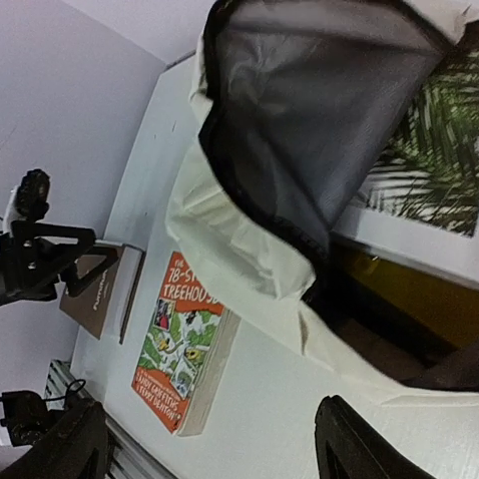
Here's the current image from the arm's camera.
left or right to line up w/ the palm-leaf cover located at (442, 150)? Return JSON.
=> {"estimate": "right"}
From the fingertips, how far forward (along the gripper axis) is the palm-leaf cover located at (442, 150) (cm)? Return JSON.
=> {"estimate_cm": 13.5}
